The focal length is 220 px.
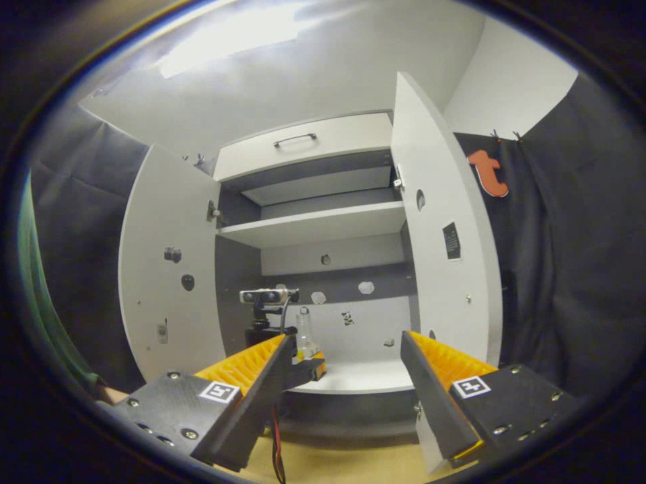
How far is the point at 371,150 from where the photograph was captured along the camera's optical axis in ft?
1.54

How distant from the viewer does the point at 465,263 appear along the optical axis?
17.2 cm

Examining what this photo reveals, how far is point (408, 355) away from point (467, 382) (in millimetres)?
61

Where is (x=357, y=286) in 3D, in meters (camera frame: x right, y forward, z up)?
(0.110, 0.673, -0.164)

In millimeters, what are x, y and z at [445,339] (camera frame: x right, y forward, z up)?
(160, 225, -147)

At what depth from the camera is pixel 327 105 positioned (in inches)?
67.10

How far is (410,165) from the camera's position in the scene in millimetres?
325

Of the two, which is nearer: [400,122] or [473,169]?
[400,122]

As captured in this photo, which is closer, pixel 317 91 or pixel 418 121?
pixel 418 121

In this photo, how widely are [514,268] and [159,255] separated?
1135mm

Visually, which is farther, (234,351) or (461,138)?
(461,138)

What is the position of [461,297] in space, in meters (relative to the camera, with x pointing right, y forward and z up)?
(0.142, 0.182, -0.065)

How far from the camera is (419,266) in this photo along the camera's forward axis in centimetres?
36.7

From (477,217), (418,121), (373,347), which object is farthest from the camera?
(373,347)

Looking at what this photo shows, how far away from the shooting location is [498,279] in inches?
5.08

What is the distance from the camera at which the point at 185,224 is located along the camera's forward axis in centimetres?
40.4

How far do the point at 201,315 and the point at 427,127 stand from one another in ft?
1.83

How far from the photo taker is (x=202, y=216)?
462mm

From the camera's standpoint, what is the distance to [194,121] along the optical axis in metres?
1.52

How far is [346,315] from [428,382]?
616 millimetres

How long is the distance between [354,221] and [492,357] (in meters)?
0.46

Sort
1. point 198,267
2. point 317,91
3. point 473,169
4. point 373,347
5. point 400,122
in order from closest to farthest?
1. point 400,122
2. point 198,267
3. point 373,347
4. point 473,169
5. point 317,91

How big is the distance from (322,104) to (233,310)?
2071mm
